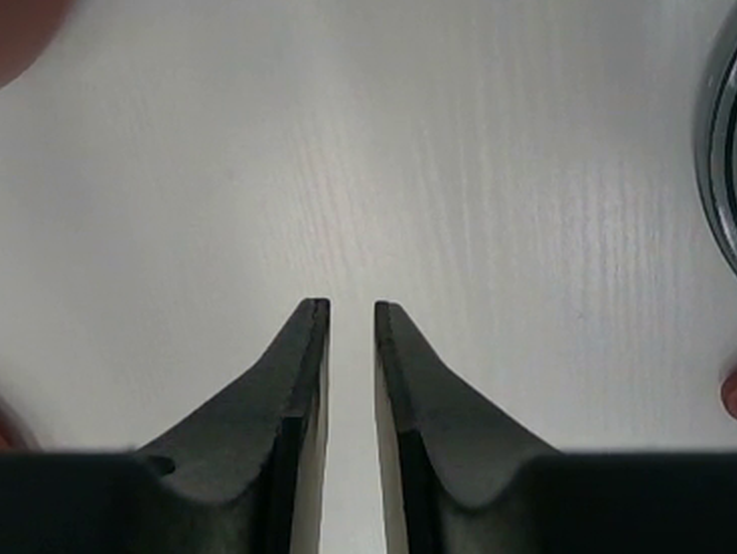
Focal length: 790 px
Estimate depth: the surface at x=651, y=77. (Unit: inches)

8.8in

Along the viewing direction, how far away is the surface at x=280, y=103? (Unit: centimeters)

25.6cm

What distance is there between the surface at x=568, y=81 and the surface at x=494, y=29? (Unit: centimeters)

2.7cm

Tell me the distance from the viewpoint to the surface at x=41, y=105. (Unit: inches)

10.9in

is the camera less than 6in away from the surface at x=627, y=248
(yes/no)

No

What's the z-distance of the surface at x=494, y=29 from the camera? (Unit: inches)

9.0in

